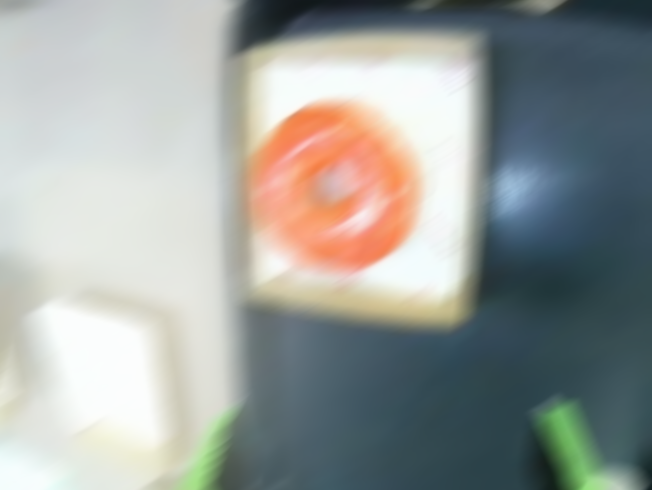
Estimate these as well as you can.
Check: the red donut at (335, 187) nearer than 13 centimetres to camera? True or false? False.
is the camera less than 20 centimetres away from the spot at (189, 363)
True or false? False.
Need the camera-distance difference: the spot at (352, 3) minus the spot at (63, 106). -12.4 centimetres.
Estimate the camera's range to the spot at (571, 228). 26.1 centimetres.
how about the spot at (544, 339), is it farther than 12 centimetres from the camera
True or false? True.
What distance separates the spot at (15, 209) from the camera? 46.4 centimetres.
